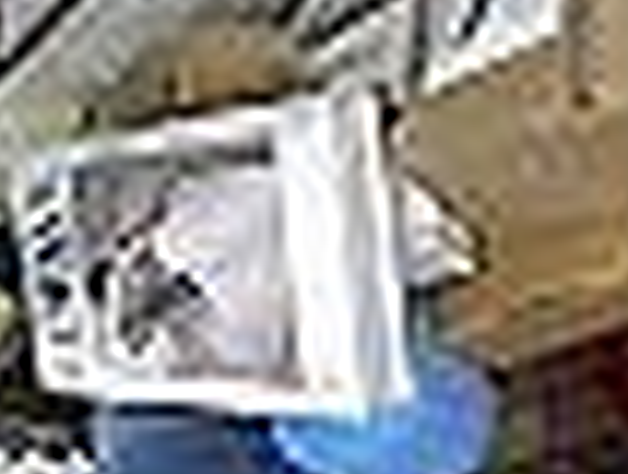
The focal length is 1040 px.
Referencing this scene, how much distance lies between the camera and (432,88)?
55.2 centimetres

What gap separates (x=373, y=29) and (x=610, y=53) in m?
0.238

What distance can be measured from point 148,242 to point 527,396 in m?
0.268

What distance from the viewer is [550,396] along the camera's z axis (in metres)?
0.704

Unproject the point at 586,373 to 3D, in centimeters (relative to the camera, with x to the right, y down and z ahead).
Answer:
(16.5, 8.7, 71.2)

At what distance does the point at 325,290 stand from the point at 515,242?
4.52 inches

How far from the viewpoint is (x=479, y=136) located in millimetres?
518

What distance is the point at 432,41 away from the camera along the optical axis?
0.567 metres

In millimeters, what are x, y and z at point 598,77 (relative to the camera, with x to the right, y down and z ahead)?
(117, -68, 491)

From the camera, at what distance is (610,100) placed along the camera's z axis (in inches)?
19.05

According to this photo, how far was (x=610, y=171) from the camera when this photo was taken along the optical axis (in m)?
0.521

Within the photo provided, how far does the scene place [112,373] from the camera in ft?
2.185

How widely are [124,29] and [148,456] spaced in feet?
1.177

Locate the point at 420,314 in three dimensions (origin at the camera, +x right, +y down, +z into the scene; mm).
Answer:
(57, 45, 623)

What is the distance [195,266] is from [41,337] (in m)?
0.171

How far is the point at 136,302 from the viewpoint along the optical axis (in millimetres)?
637

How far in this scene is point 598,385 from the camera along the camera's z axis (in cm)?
71.3

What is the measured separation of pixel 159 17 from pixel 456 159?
1.202 feet
